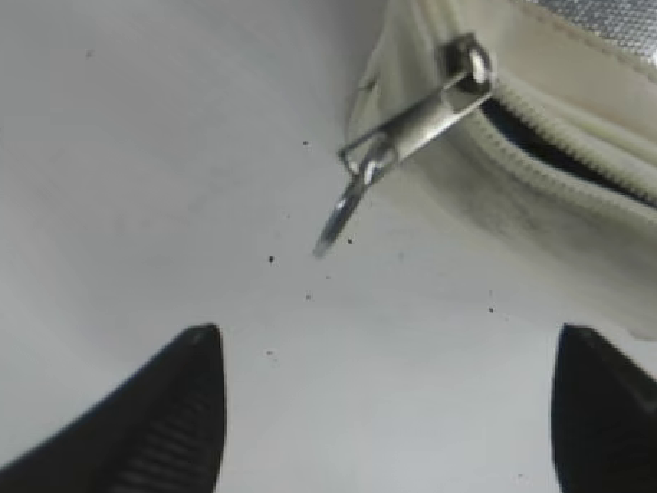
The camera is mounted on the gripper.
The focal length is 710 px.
1. Tell me the distance from the camera to the point at (61, 187). Reply in plain English.
251 millimeters or so.
2. In this picture, how far from the camera is the point at (469, 462)? Reply in plain English.
I'd estimate 253 millimeters.
3. Along the viewing direction, how far away is the point at (311, 413)? Reply in plain English.
About 251 millimeters.
